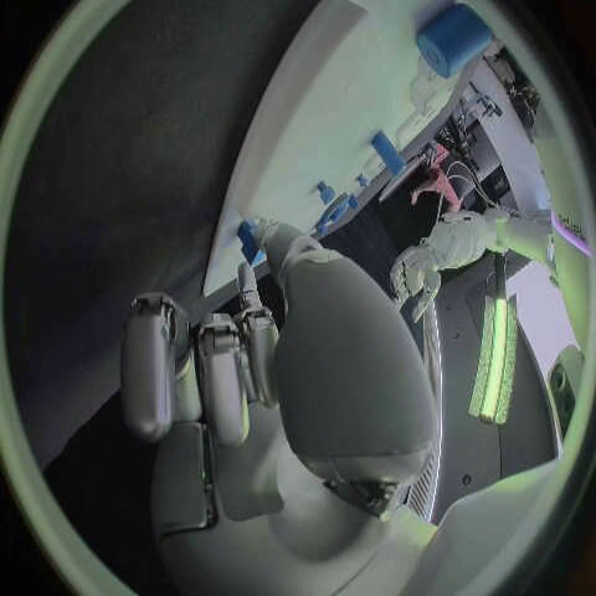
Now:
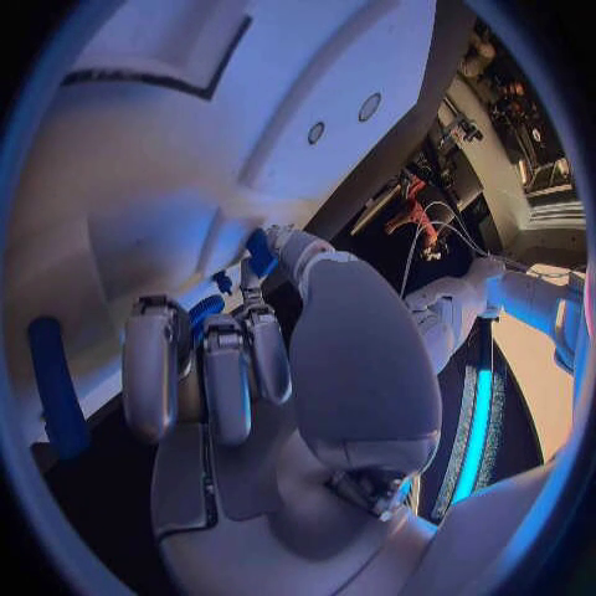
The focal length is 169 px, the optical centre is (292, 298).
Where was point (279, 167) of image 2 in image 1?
[406, 131]
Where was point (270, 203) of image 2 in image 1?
[395, 144]
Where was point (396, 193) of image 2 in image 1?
[421, 162]
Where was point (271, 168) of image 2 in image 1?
[405, 131]
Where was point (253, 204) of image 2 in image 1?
[393, 142]
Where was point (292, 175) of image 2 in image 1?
[405, 135]
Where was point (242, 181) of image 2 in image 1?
[398, 132]
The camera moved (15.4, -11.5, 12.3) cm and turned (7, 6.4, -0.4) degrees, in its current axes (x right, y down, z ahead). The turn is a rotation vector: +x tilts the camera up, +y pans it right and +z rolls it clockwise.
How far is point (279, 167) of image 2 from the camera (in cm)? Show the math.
In image 1: (406, 131)
Lens distortion: too large to triangulate
Depth by eye ≈ 8.2 cm
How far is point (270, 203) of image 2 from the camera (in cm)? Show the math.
In image 1: (395, 144)
Lens distortion: too large to triangulate
Depth by eye ≈ 10.9 cm
